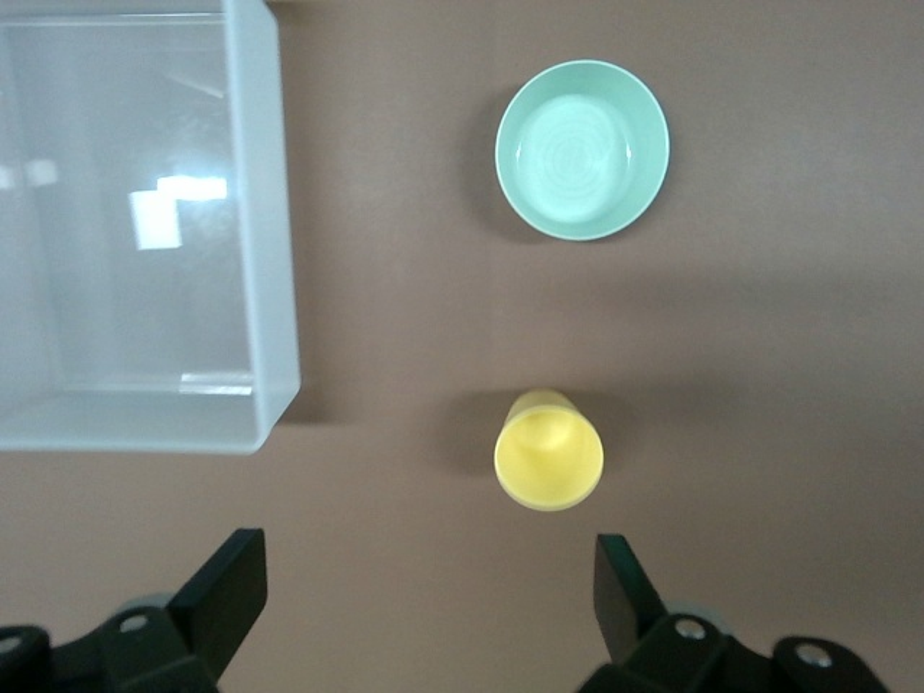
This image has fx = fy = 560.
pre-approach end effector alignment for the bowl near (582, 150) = 98 mm to the right; 192 mm up
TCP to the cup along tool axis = 295 mm
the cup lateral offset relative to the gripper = 77 mm to the right
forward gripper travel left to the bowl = 277 mm
